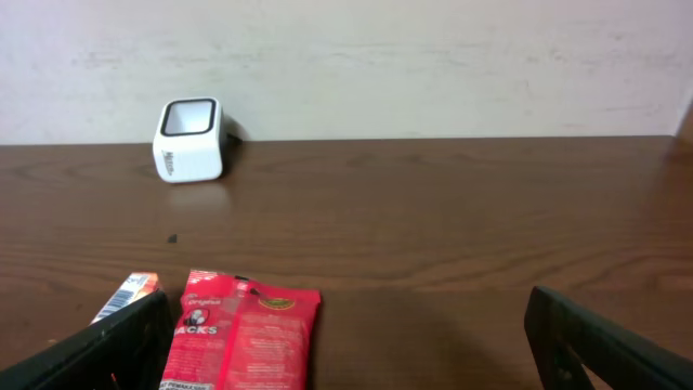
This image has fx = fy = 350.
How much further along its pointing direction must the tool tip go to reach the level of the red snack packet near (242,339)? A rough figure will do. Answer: ~10 cm
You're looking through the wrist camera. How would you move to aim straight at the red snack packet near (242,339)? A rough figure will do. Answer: left: 7 cm, down: 12 cm
